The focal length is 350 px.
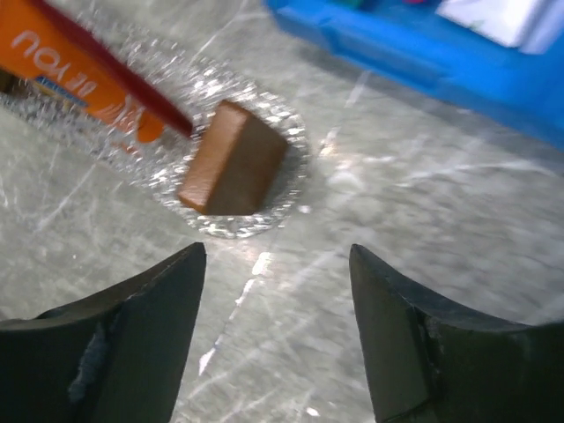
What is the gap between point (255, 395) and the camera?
9.99 inches

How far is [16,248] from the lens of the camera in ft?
1.04

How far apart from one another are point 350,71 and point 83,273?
27.4cm

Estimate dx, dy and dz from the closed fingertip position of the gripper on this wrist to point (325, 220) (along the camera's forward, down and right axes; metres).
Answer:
(0.093, -0.011, 0.031)

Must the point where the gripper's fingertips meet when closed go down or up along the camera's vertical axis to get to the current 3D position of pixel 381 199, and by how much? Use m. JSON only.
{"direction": "up", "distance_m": 0.025}

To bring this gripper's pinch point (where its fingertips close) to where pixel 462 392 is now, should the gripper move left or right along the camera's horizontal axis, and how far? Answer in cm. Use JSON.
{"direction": "right", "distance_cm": 3.5}

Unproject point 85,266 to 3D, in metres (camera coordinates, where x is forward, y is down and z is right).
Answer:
(0.297, 0.049, -0.176)

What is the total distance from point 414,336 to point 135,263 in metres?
0.26

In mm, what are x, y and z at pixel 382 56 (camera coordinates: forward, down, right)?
(192, -85, 53)

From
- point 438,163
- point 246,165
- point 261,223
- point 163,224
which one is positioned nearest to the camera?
point 246,165

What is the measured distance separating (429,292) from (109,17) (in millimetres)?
334

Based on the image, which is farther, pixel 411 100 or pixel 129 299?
pixel 411 100

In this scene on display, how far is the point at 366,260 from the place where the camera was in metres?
0.12

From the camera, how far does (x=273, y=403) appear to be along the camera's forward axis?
25.0 centimetres

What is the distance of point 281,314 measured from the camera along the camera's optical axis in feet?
0.82

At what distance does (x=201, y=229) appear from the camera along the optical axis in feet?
0.88

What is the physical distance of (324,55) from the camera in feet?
0.80

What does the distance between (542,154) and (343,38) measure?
0.456ft

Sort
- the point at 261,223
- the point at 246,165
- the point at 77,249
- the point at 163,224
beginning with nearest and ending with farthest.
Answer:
the point at 246,165 → the point at 261,223 → the point at 163,224 → the point at 77,249

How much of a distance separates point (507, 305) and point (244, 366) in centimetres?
18.3

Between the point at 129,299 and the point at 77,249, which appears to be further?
the point at 77,249

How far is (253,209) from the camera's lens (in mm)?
240

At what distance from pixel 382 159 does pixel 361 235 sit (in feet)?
0.18

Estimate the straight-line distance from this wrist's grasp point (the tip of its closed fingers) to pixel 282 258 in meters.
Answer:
0.10

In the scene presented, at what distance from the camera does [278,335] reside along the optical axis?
9.83 inches

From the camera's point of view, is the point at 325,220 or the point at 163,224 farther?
the point at 163,224

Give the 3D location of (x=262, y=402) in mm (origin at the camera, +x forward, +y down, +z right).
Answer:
(252, 141, -19)
